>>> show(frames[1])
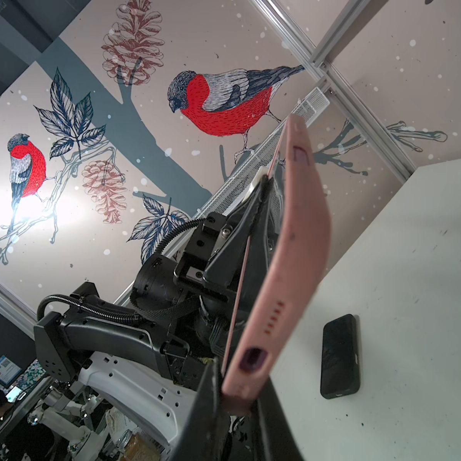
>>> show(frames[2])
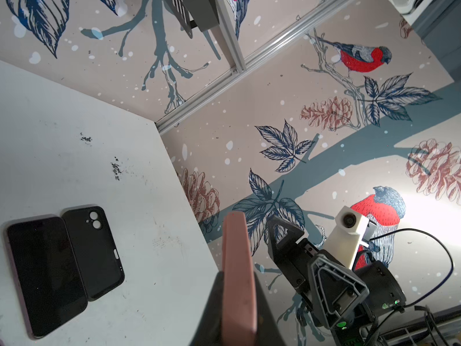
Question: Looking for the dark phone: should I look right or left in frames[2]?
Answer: Left

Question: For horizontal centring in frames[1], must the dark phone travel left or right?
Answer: Left

